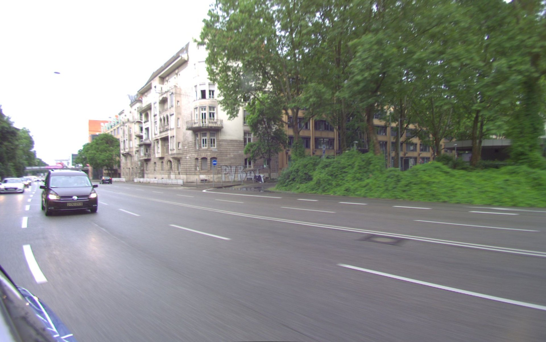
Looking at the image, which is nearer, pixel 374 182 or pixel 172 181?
pixel 374 182

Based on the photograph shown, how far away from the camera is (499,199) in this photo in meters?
14.0

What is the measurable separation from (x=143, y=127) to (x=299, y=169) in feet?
153

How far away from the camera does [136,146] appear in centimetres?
6677

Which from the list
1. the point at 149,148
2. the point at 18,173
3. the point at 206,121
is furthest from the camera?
the point at 18,173

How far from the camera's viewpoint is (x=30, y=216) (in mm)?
11361

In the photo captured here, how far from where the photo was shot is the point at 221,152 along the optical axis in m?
40.9

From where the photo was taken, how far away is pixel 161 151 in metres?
50.9

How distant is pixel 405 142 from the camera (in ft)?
190

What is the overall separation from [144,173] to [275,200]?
5523cm

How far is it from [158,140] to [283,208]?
43.1 meters

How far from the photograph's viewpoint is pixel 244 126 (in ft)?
141

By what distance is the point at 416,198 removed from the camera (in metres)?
16.7

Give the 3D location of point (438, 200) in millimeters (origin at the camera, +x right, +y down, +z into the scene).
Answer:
(9489, 1650, 15812)

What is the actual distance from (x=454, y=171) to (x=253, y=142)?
3026 cm

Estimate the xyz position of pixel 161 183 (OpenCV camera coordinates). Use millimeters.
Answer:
(-16871, 2006, 44646)

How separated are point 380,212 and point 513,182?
838 centimetres

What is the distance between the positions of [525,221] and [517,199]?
5798 millimetres

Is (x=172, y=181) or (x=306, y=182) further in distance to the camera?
(x=172, y=181)

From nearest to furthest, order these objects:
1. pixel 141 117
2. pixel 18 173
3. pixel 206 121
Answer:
pixel 206 121
pixel 141 117
pixel 18 173

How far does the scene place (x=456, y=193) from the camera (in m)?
15.6

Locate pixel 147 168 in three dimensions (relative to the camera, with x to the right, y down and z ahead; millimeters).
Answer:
(-25224, -359, 59118)
